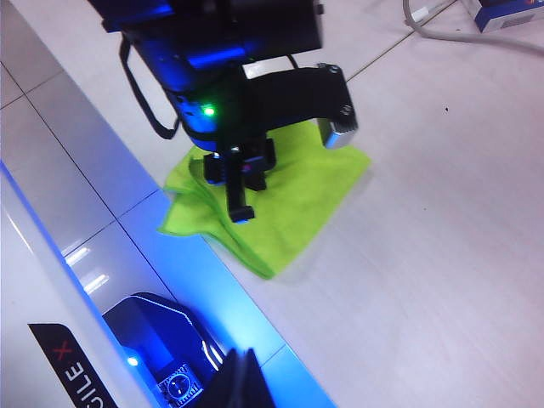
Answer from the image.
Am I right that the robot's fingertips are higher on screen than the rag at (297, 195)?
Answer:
no
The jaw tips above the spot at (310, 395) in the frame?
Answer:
yes
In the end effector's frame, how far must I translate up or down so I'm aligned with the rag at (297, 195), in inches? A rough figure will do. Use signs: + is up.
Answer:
-4
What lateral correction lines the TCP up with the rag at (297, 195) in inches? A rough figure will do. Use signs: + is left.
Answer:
-1
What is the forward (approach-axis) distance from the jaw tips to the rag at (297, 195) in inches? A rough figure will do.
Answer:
11
